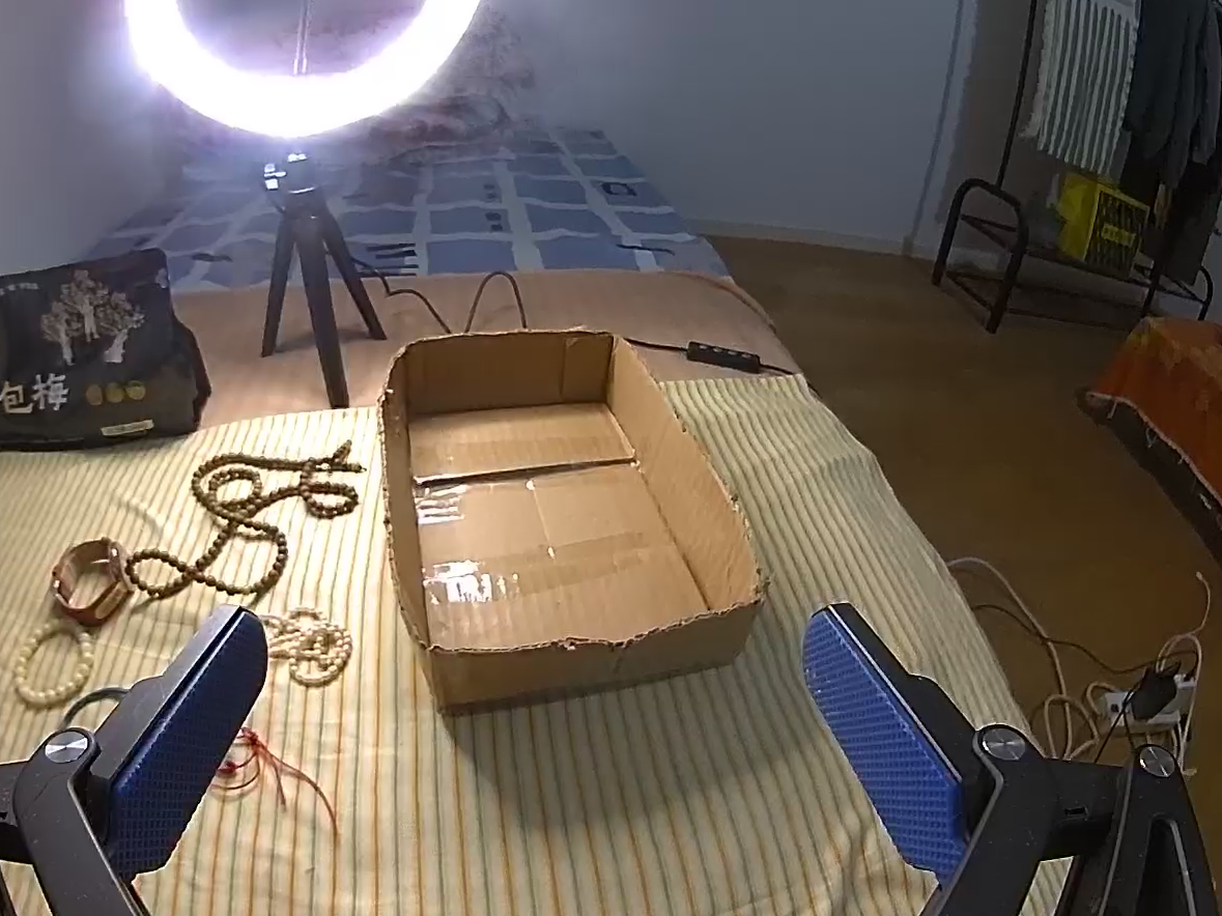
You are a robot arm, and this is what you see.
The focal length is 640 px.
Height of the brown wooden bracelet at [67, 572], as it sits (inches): 0.9
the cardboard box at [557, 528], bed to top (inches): 2.6
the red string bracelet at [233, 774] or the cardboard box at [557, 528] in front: red string bracelet
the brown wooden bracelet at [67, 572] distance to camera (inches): 12.5
